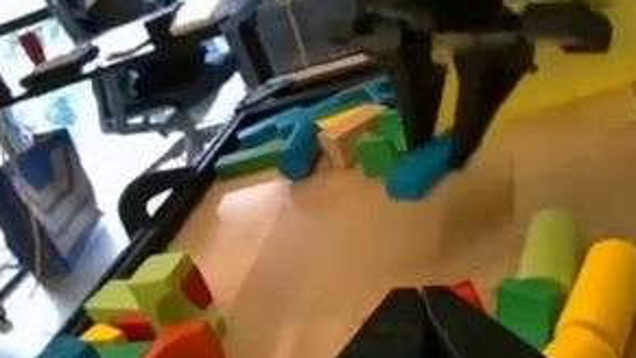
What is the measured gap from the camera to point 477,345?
82mm

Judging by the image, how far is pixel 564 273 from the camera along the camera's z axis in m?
0.34

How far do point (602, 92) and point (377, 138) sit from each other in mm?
182

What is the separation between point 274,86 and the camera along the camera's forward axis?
0.85 metres

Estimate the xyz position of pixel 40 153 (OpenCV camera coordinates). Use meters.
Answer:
(-1.126, -0.100, 2.902)

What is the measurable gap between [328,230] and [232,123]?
29.8 cm

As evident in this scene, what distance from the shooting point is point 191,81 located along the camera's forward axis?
3022 mm

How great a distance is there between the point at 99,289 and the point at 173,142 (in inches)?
109.28

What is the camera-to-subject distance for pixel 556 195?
44.8cm

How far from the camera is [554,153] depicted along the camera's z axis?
49.6cm

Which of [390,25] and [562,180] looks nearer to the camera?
[390,25]

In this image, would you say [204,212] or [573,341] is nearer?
[573,341]

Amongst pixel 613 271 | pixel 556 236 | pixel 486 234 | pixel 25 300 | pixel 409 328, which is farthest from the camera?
pixel 25 300

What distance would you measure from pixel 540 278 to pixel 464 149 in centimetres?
11.4

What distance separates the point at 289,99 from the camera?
31.20 inches

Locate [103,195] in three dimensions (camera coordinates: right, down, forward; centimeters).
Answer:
(-97.0, 7.7, 323.4)

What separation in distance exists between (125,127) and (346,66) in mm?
2436

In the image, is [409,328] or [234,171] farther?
[234,171]

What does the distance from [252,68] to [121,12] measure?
76.8 cm

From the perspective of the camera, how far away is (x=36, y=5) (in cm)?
365.3

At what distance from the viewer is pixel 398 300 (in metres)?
0.10

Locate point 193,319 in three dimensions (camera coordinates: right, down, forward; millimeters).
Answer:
(-73, 84, 419)

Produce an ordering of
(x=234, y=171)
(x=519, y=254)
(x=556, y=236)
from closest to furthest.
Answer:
1. (x=556, y=236)
2. (x=519, y=254)
3. (x=234, y=171)
